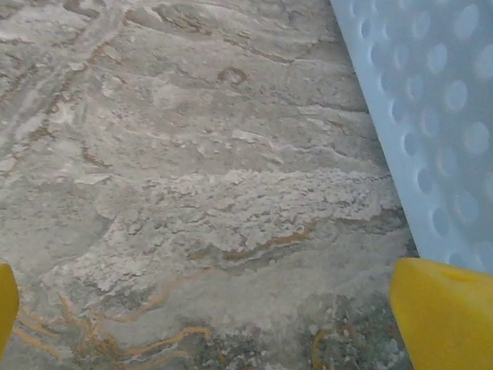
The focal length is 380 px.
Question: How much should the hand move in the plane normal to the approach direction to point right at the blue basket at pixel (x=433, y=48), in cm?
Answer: 7.5 cm right, 4.5 cm up

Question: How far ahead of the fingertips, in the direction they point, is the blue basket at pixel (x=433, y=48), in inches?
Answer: 2.1 in

